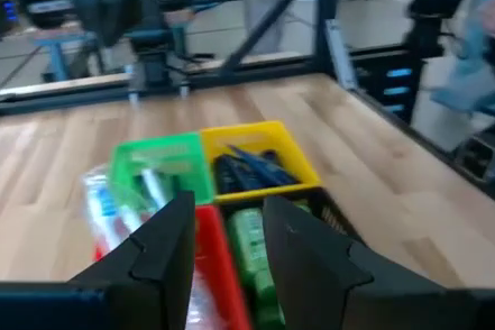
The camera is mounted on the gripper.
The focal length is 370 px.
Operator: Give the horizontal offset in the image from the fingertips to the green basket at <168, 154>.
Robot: left by 0.051 m
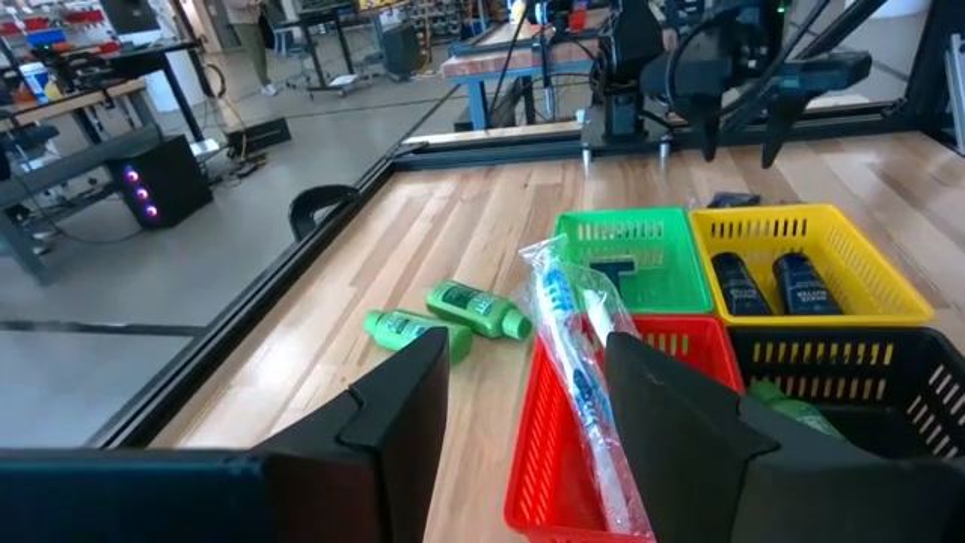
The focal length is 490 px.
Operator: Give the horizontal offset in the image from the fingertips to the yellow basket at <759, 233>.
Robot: right by 0.222 m
